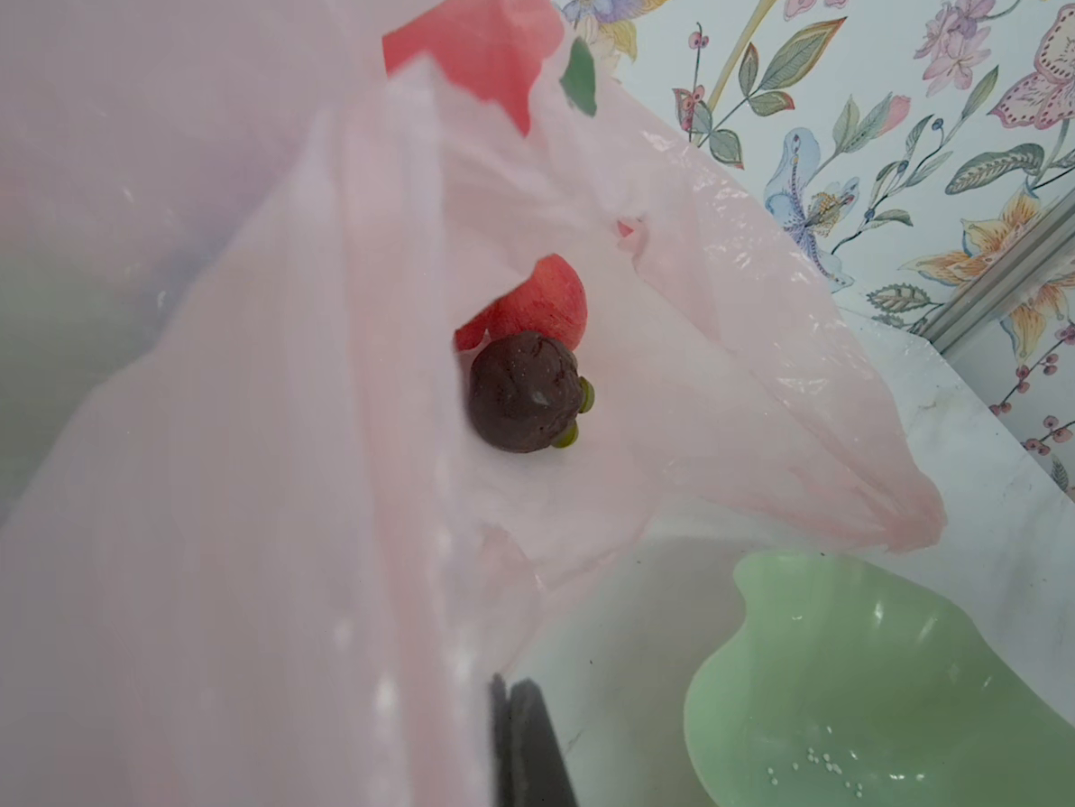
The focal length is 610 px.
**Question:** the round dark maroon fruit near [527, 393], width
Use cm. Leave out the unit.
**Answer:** 5.7

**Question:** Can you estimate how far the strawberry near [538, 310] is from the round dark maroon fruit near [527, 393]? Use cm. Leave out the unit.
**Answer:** 5.1

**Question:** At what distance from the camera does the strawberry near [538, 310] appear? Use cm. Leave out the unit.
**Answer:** 31.9

